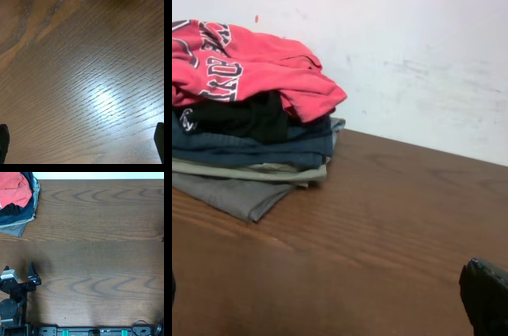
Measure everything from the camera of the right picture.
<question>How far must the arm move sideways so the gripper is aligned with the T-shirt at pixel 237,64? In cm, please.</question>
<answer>left 9.9</answer>
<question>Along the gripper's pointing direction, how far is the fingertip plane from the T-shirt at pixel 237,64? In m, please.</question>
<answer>0.317</answer>
